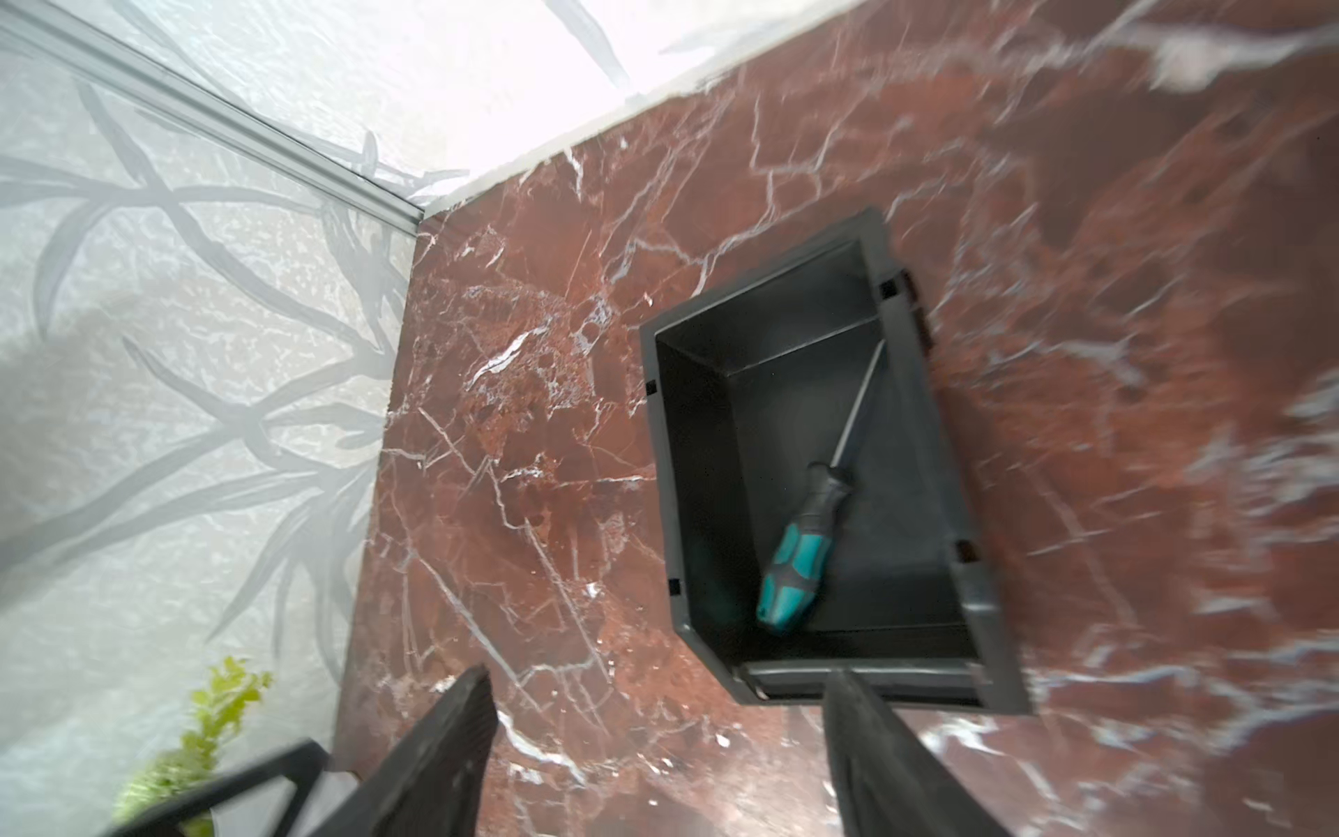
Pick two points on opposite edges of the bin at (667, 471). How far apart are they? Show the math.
Physical size ≈ 11.9 cm
Edges: (663, 542), (954, 460)
Size in pixels = sqrt((954 - 663)^2 + (542 - 460)^2) = 302 px
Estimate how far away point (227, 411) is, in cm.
51.9
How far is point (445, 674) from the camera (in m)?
0.42
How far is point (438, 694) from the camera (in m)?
0.43
